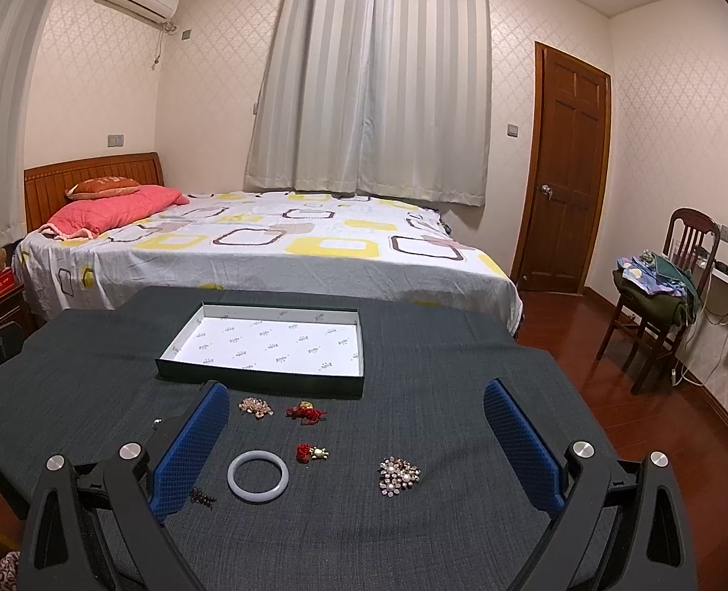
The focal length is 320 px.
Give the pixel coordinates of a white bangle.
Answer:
(257, 475)

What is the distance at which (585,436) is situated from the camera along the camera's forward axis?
351mm

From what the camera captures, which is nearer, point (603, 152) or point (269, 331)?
point (269, 331)

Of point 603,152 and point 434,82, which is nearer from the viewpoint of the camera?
point 434,82

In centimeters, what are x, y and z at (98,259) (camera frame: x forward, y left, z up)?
(78.6, 90.2, 12.5)

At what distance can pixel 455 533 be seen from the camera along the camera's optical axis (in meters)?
0.243

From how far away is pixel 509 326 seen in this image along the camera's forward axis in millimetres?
804

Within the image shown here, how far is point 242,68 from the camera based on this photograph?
1.725 metres

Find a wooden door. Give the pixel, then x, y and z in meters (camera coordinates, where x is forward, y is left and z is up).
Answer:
(567, 172), at (1.940, -1.588, 0.953)

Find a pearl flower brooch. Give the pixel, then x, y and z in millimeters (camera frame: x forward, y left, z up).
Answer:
(398,475), at (311, -39, -202)

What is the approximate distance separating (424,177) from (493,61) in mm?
1096

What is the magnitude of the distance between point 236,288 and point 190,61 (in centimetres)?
221.9

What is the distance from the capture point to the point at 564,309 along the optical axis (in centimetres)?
207.5

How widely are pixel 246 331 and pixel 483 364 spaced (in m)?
0.440

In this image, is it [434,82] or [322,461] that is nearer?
[322,461]

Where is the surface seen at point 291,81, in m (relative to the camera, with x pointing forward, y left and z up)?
(1.736, 0.483, 1.455)

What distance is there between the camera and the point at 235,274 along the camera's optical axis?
79.3 cm

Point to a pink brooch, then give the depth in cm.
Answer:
(256, 406), 39.2 cm

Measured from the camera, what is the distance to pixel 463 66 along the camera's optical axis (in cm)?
165.2

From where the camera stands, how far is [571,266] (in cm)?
226.6

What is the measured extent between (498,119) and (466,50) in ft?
1.827
